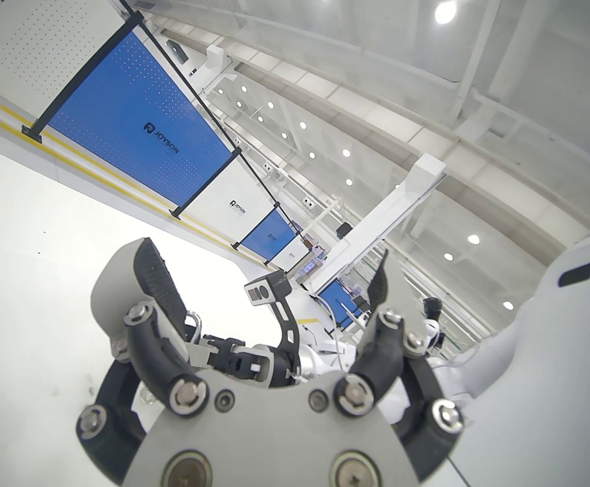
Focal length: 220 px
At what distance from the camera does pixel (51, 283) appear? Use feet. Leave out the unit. 0.8
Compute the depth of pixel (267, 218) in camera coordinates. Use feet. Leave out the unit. 13.0
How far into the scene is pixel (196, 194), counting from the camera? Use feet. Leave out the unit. 8.9
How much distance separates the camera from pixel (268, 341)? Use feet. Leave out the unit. 2.1
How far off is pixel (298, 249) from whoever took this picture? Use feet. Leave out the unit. 17.5
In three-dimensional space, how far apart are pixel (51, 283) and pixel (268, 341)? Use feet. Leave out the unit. 1.7
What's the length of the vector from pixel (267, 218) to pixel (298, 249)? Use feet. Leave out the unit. 5.3
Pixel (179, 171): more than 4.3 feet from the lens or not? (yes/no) Yes.
